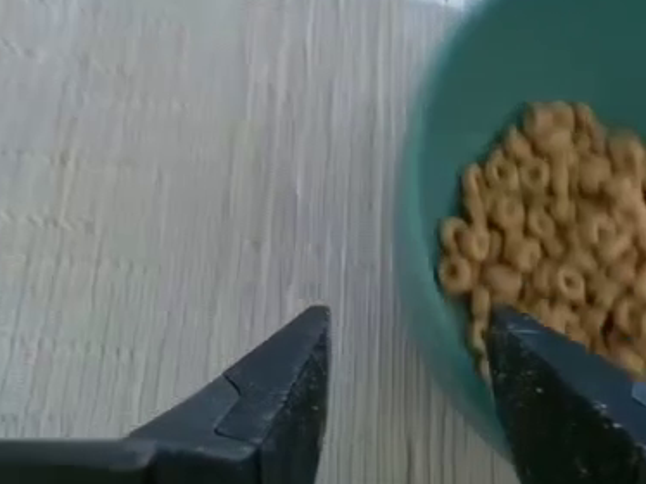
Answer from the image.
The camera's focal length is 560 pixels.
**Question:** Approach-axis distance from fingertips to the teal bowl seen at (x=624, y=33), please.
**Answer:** 9.0 centimetres forward.

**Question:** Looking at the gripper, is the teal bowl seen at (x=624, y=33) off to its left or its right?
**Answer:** For the teal bowl seen at (x=624, y=33), it's right.

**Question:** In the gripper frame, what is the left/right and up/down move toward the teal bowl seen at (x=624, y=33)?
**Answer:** Shift 7.5 centimetres right and 5.3 centimetres up.

